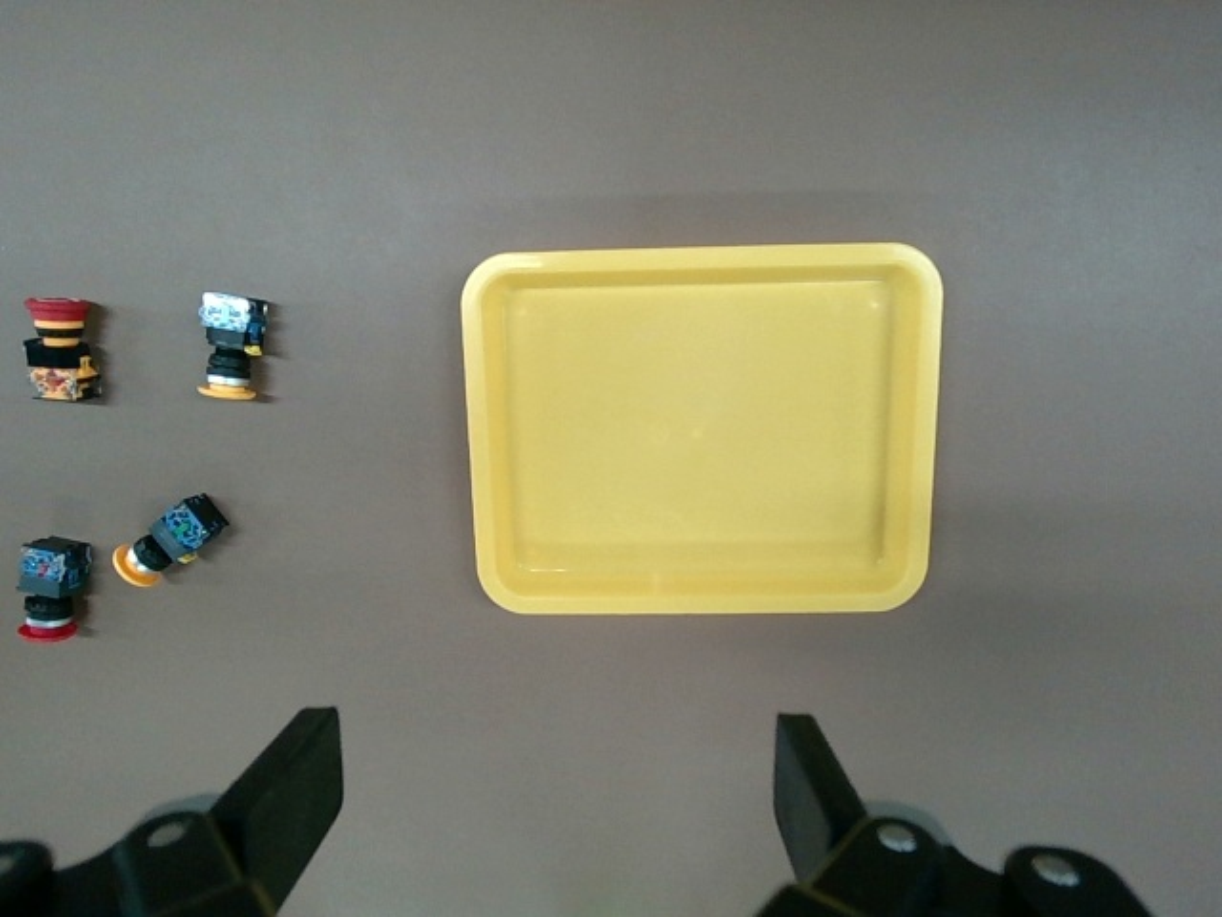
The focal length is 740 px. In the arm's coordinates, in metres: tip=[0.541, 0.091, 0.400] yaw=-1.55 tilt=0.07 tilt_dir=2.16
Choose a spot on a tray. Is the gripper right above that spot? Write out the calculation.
Tray: at (701, 421)
Where the gripper would land: (629, 457)
Offset right in the image ~ 0.055 m
Offset up in the image ~ 0.027 m
Image right, in the arm's axes = (cos(yaw), sin(yaw)) = (cos(-1.55), sin(-1.55)) = (0.021, -1.000)
Image up, in the arm's axes = (-sin(yaw), cos(yaw)) = (1.000, 0.021)
Move = offset right * image right + offset up * image up = 0.055 * (0.021, -1.000) + 0.027 * (1.000, 0.021) = (0.028, -0.054) m
New position = tip + move = (0.541, 0.091) + (0.028, -0.054) = (0.569, 0.037) m
Length of the move = sqrt(0.028**2 + (-0.054)**2) = 0.061 m
Lined up (within 0.02 m)? 0.061 >= 0.02, so no
